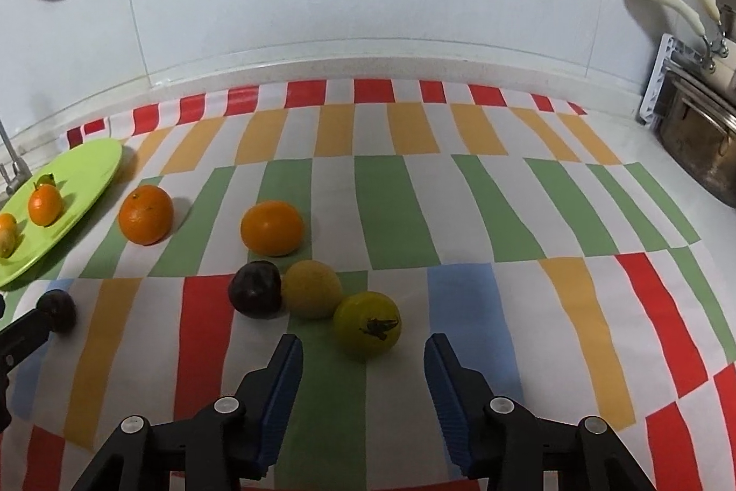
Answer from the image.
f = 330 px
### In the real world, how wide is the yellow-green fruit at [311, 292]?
2.8 cm

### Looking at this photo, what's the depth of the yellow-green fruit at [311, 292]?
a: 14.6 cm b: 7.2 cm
a

